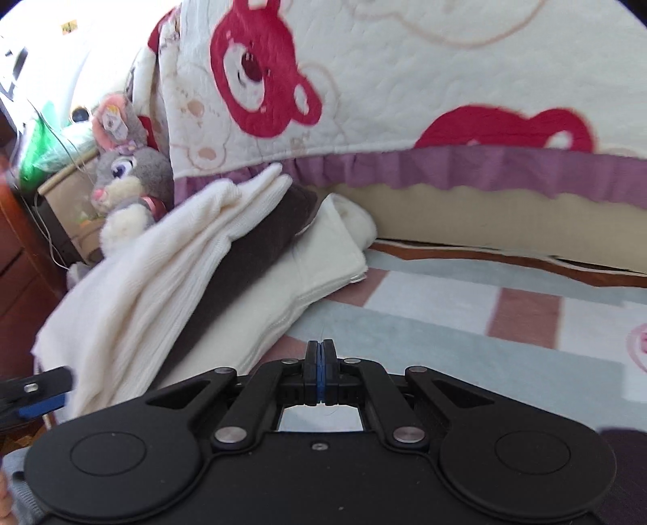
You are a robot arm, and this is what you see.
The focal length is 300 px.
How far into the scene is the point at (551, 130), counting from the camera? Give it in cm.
18.2 centimeters
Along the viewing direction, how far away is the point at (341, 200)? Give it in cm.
37.1 centimeters
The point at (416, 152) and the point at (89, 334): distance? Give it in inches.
13.7 inches
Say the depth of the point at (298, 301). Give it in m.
0.318 meters
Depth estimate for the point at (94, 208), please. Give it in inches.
18.9 inches
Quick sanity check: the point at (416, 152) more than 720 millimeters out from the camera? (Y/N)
N
